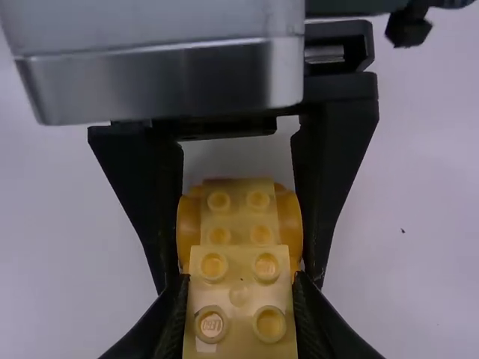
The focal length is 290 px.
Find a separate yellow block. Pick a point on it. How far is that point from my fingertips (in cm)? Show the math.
Where the fingertips would meet: pixel (242, 290), depth ≈ 9.5 cm
Separate yellow block: pixel (248, 327), depth ≈ 6.3 cm
Ahead = object depth − fingertip depth = 6.3 − 9.5 = -3.2 cm
Right of the fingertips ≈ 0.1 cm
Down from the fingertips ≈ -0.4 cm
Straight-line distance = √(ahead² + right² + down²) = √((-3.2)² + 0.1² + (-0.4)²) = 3.2 cm
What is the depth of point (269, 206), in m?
0.112
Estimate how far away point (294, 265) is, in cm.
11.1
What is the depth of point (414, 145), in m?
0.190
